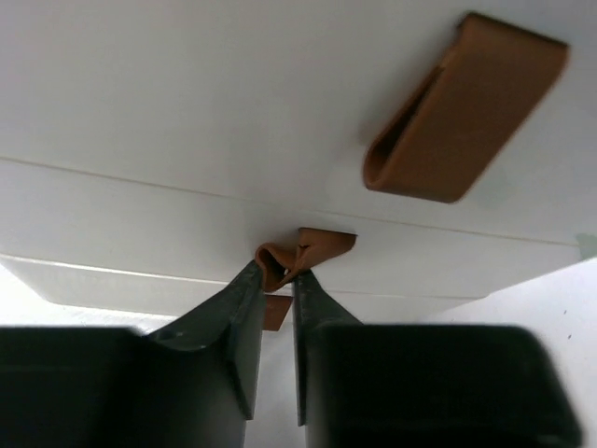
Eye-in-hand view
- Can you tell how far the point at column 38, row 277 is from the camera (inches)? Roughly is fine.
- 7 in
- Can you tell how far the point at column 220, row 429 is from the camera (inches)? Roughly is fine.
- 3 in
- Can you tell how far the point at column 251, row 223 is from the camera (inches)? Roughly is fine.
- 5 in
- Can you tell how far the point at column 111, row 285 is from the camera (inches)? Roughly is fine.
- 7 in
- Tell me whether the point at column 201, row 46 is closer to the camera than the point at column 111, row 392. Write 1 for yes and 0 for no.
- 0
- Distance from camera to the point at column 482, row 88: does it exceed 3.9 in? Write 1 for yes and 0 for no.
- 0
